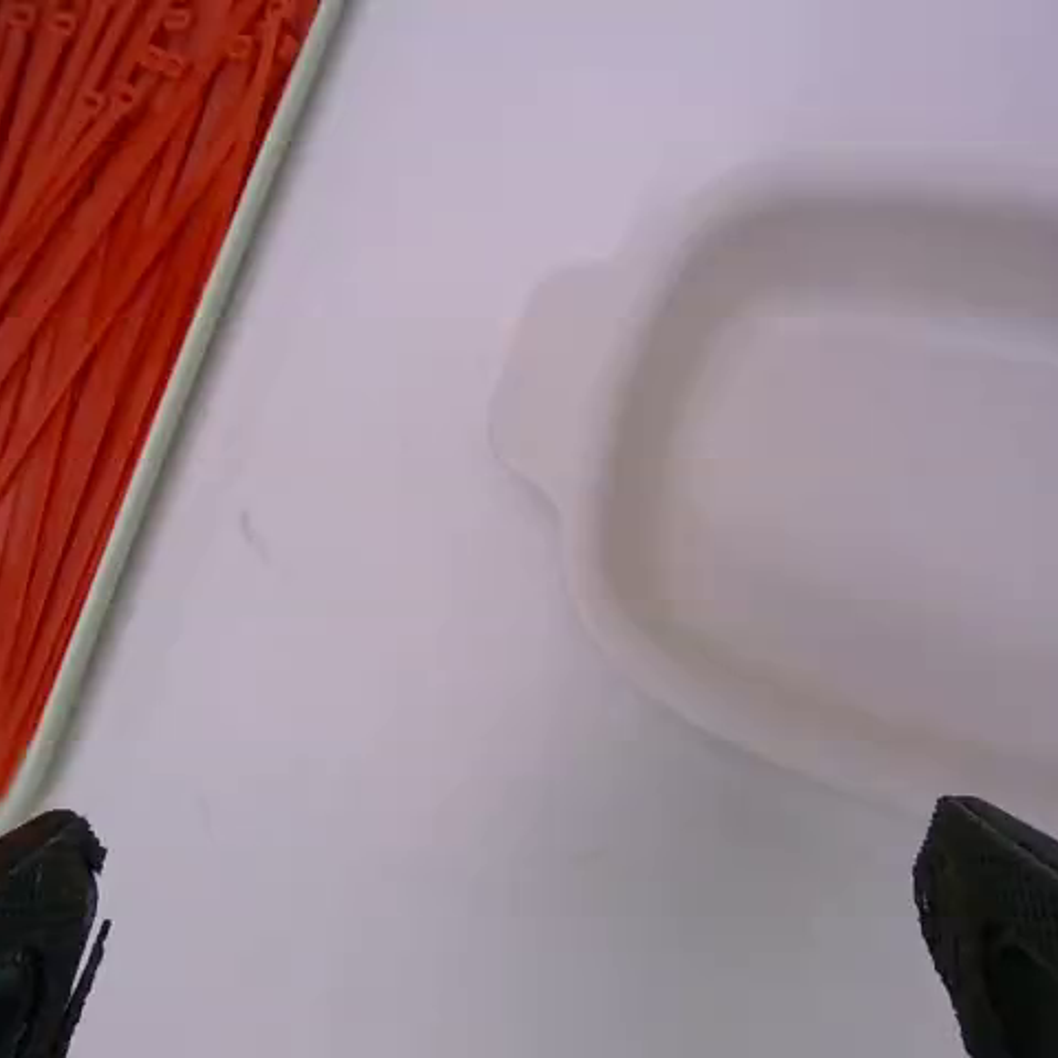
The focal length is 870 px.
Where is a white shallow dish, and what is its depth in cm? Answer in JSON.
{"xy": [862, 439], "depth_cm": 23.2}
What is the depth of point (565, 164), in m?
0.267
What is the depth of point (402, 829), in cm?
23.8
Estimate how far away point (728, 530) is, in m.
0.234
